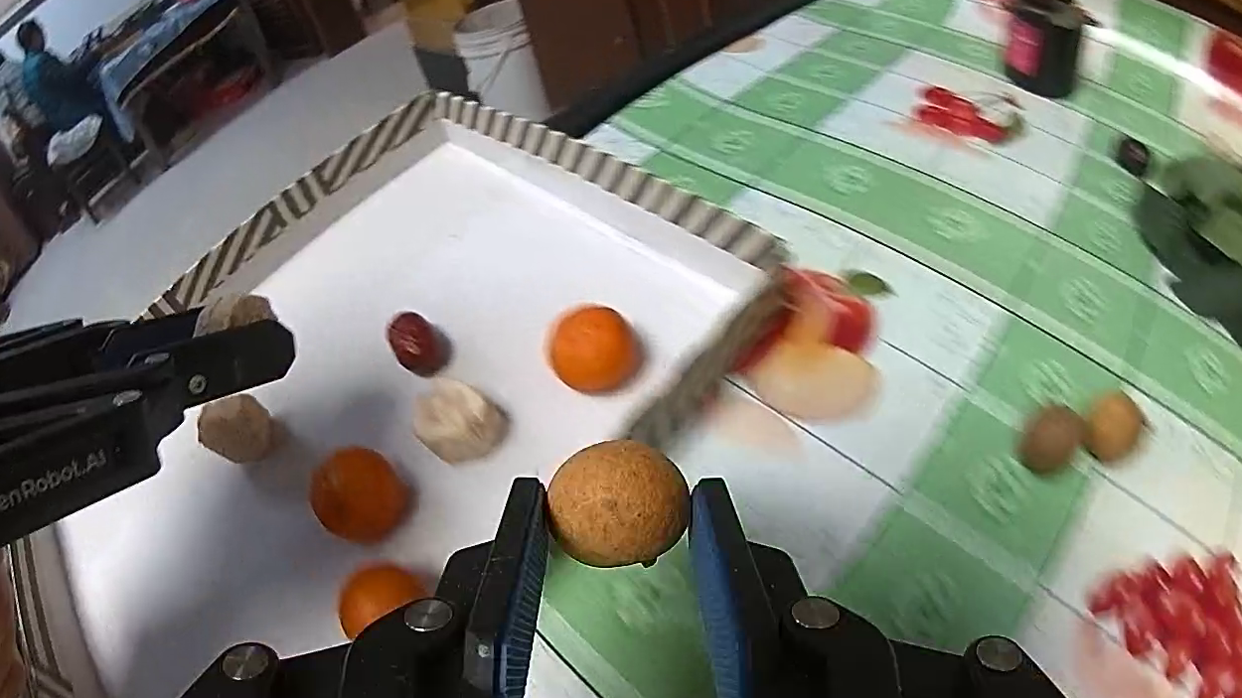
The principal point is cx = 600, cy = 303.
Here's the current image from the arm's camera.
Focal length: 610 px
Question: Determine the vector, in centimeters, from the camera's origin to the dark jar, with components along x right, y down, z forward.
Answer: [26.5, -18.2, 27.2]

